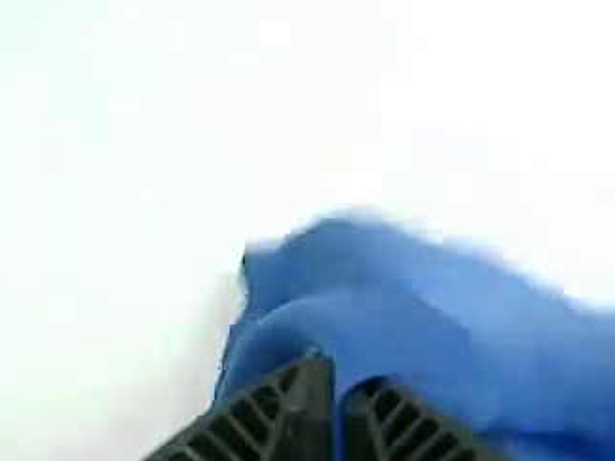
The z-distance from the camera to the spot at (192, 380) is 33.7 centimeters.
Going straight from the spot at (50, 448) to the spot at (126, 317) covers 5.9 centimeters.
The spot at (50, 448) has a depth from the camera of 34.8 centimeters.
